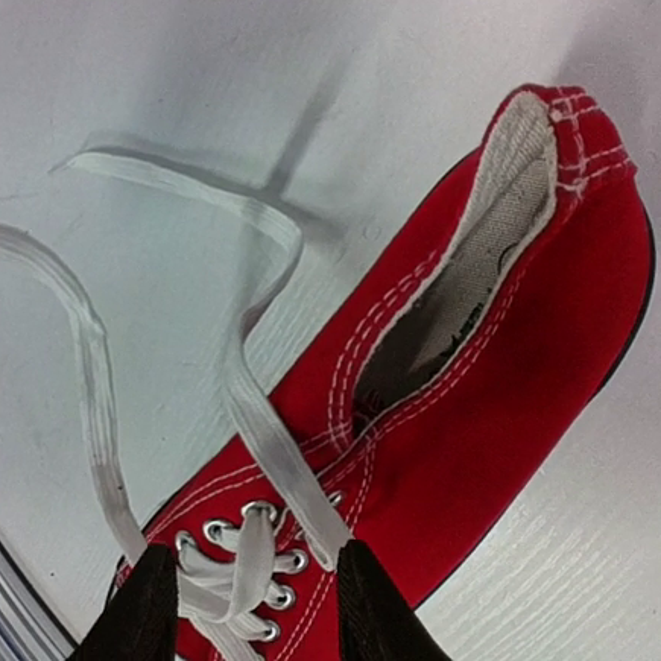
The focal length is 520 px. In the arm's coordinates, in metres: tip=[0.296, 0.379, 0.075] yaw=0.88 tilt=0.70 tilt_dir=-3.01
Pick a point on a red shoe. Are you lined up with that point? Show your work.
Red shoe: at (493, 318)
Spot straight below the gripper: (314, 521)
Offset right in the image ≈ 0.036 m
Offset up in the image ≈ 0.046 m
Image right, in the arm's axes = (cos(yaw), sin(yaw)) = (cos(0.88), sin(0.88)) = (0.637, 0.771)
Image up, in the arm's axes = (-sin(yaw), cos(yaw)) = (-0.771, 0.637)
Move = offset right × image right + offset up × image up = 0.036 × (0.637, 0.771) + 0.046 × (-0.771, 0.637) = (-0.013, 0.057) m
New position = tip + move = (0.296, 0.379) + (-0.013, 0.057) = (0.283, 0.436) m
Distance to move = √((-0.013)² + 0.057²) = 0.058 m
Lined up (within 0.02 m)? 0.058 ≥ 0.02, so no
